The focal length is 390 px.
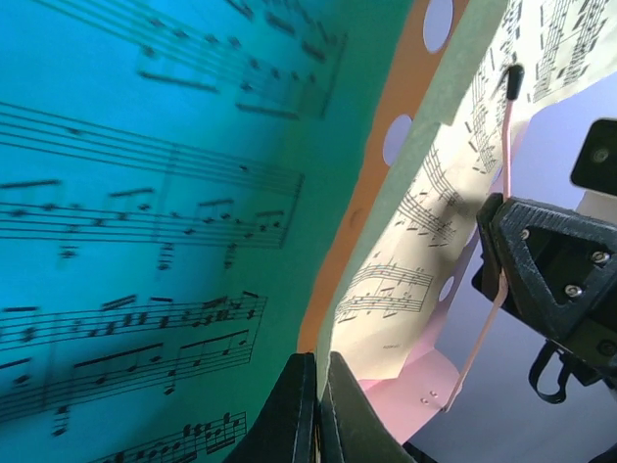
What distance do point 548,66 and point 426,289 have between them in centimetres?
13.2

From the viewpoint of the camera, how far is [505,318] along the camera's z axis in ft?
2.228

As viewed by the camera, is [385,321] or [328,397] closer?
[328,397]

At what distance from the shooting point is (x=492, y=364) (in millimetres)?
708

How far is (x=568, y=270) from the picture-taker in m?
0.197

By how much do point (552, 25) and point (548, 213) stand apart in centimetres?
8.4

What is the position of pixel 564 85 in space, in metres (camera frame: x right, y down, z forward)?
(0.141, -0.080, 0.208)

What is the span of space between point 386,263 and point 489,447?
76.9cm

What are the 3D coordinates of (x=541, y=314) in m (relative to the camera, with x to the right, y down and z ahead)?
(0.120, 0.043, 0.195)

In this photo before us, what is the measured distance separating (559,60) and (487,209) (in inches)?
3.24

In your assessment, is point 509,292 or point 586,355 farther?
point 509,292

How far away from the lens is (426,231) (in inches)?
7.76

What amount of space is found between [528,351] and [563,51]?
63.4 centimetres

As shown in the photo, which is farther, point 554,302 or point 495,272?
point 495,272

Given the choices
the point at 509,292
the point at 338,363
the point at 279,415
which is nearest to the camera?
the point at 279,415

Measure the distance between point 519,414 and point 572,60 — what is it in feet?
2.343

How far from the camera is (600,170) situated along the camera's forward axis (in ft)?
0.730

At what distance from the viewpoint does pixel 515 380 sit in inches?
27.26

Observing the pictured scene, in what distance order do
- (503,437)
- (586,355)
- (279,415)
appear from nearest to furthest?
(279,415) → (586,355) → (503,437)

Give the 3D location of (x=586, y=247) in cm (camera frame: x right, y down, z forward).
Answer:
(14.4, 0.8, 19.5)

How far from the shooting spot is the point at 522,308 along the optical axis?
8.12 inches

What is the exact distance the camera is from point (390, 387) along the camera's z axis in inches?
10.08

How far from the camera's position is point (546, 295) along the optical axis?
19.0 cm
